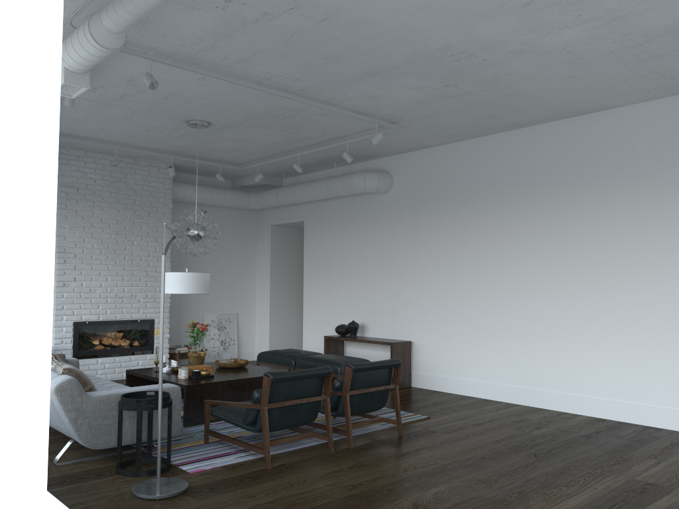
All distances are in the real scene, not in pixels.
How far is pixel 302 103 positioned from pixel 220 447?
3427 mm

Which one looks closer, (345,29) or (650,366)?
(345,29)

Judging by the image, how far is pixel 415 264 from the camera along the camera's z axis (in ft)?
26.3

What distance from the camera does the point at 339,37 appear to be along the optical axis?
14.6ft

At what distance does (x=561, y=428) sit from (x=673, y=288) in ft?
5.64

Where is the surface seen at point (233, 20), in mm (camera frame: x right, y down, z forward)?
(-757, -1662, 4181)

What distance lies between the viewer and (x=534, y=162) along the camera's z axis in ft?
22.3

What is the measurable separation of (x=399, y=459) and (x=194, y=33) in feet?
11.8

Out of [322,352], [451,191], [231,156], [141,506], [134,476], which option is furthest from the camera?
[322,352]

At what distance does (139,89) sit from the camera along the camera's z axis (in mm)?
5647

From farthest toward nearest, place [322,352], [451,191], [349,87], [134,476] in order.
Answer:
[322,352] → [451,191] → [349,87] → [134,476]

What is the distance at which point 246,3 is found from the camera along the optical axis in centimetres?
392

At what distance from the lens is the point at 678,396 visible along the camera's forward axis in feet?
18.3

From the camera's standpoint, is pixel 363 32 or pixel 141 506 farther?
pixel 363 32

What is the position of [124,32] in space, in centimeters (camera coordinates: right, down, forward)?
(-127, -131, 348)

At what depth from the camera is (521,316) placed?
682cm

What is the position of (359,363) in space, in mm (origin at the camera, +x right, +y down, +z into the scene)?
(173, 931, 5017)

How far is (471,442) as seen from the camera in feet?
16.7

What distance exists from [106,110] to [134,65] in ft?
4.94

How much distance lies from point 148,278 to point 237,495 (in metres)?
5.55

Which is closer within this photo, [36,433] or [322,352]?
[36,433]

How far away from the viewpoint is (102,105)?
6.18 m

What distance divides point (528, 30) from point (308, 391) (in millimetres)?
3205
